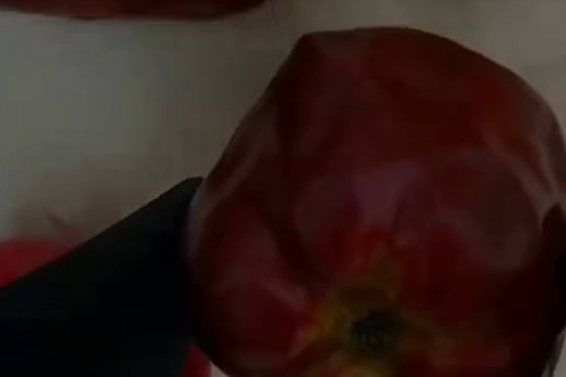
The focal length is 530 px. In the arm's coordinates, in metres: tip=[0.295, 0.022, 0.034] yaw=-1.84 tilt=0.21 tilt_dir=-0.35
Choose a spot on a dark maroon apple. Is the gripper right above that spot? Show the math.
Dark maroon apple: pixel (380, 206)
Spot straight below the gripper: (381, 201)
Error right in the image ≈ -0.004 m
Error up in the image ≈ 0.011 m
Image right, in the arm's axes = (cos(yaw), sin(yaw)) = (cos(-1.84), sin(-1.84)) = (-0.266, -0.964)
Image up, in the arm's axes = (-sin(yaw), cos(yaw)) = (0.964, -0.266)
Move = error right × image right + error up × image up = -0.004 × (-0.266, -0.964) + 0.011 × (0.964, -0.266) = (0.012, 0.001) m
Target = tip + move = (0.295, 0.022) + (0.012, 0.001) = (0.307, 0.023) m
Distance to move = √(0.012² + 0.001²) = 0.012 m
Lined up (within 0.02 m)? 0.012 < 0.02, so yes
